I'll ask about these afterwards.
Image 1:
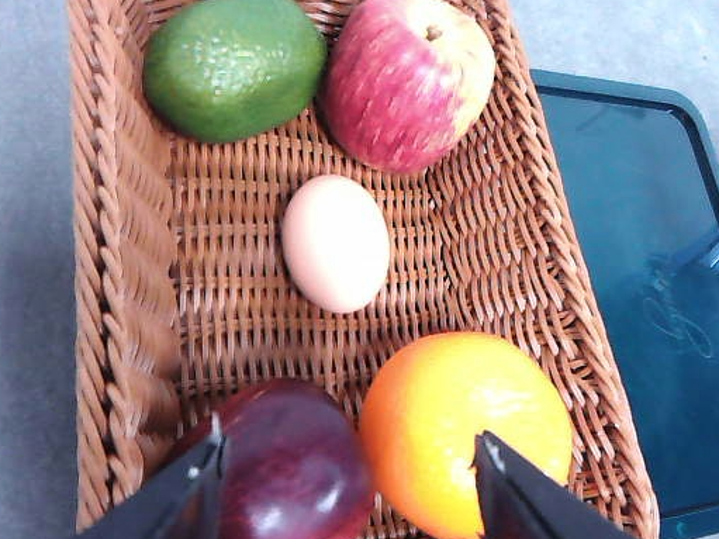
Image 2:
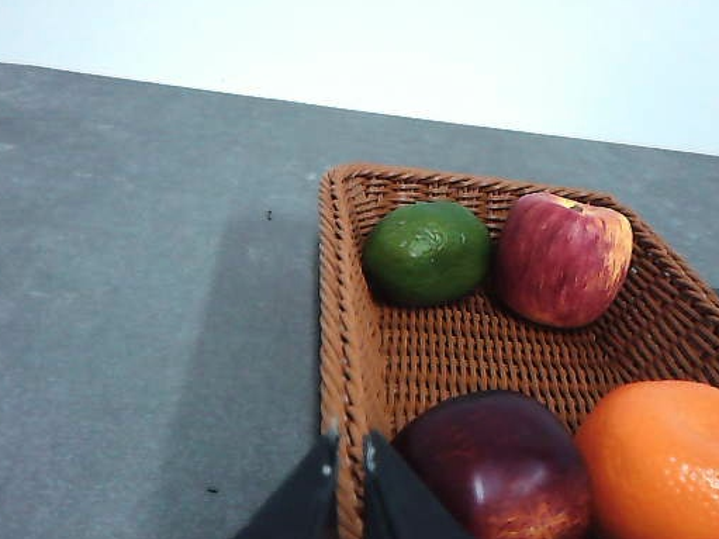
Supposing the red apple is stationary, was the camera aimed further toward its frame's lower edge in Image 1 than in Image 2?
yes

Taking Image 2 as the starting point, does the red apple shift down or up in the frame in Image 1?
up

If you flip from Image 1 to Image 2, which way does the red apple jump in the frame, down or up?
down

